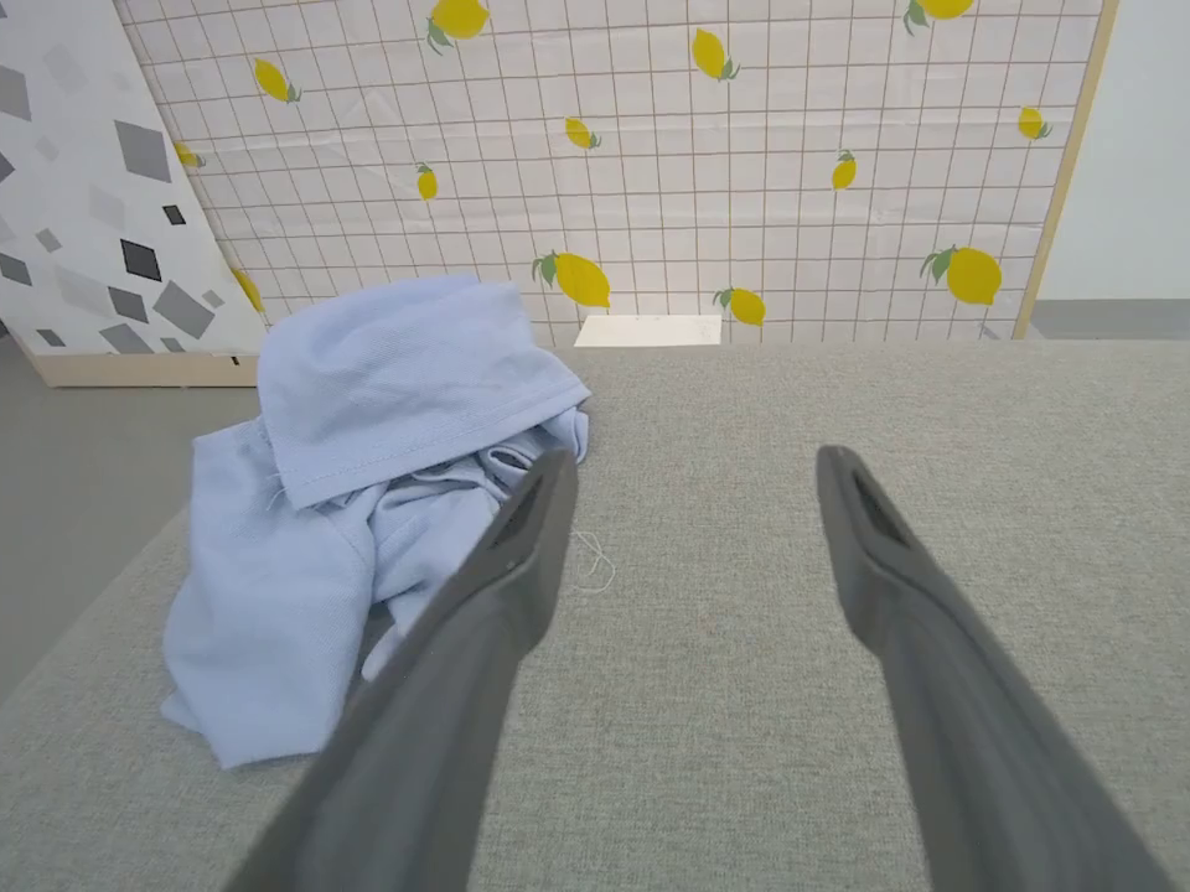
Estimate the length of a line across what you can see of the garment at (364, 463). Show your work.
Actual span ≈ 21.6 cm
Edge pixels: (172, 675), (518, 294)
Span in pixels = √((518 − 172)² + (675 − 294)²) = 515 px
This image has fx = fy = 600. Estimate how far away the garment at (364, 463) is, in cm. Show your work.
Depth = focal length × actual span / span in pixels = 600 × 21.6 / 515 = 25.2 cm
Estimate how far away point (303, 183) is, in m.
0.880
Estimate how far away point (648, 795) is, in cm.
19.6
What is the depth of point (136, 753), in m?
0.220
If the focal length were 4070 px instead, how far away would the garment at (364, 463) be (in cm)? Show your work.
Depth = focal length × actual span / span in pixels = 4070 × 21.6 / 515 = 170.7 cm
